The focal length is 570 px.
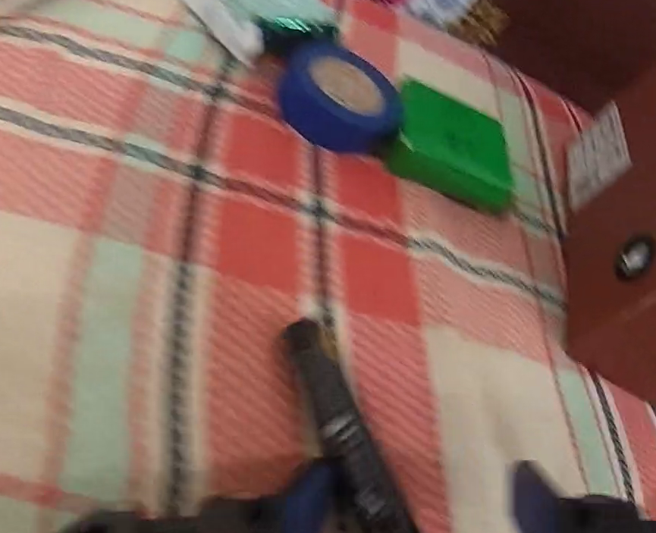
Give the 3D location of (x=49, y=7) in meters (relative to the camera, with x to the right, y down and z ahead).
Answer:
(-0.126, -0.117, 0.212)

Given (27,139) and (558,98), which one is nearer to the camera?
(27,139)

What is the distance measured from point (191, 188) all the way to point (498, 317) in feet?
0.442

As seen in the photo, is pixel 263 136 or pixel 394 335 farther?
pixel 263 136

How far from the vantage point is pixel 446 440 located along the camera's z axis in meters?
0.181

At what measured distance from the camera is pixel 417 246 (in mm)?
230

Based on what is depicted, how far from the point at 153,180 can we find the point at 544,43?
34.0cm

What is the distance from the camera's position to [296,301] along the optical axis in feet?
0.608

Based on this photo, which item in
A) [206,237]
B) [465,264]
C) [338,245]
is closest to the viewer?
[206,237]

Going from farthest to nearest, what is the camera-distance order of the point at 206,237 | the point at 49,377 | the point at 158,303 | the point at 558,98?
the point at 558,98 → the point at 206,237 → the point at 158,303 → the point at 49,377

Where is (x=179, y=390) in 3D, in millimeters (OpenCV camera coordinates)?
(-41, 33, 150)

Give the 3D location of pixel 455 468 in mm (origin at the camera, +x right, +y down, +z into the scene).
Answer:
(42, 67, 176)

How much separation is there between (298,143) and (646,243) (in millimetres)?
160

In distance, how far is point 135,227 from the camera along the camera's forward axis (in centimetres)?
17.3

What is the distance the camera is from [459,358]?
206 millimetres

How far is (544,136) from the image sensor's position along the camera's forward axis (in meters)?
0.349

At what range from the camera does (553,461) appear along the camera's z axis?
19.9 centimetres

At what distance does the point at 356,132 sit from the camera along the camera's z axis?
234 millimetres

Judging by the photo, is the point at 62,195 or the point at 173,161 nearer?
the point at 62,195

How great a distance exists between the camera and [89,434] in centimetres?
13.1

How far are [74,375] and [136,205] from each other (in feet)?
0.204

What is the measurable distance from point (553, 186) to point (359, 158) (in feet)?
0.464
